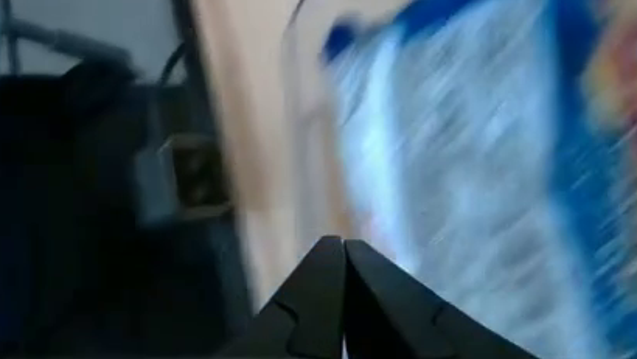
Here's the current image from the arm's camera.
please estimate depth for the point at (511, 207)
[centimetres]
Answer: That's 11.5 centimetres.
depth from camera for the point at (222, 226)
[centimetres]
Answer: 30.7 centimetres or so.
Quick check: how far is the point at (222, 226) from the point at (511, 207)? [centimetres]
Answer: That's roughly 21.9 centimetres.
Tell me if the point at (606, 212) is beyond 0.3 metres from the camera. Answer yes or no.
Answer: No.
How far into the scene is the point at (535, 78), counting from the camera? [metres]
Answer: Roughly 0.107 metres from the viewpoint.
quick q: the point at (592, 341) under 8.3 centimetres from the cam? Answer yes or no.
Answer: No.
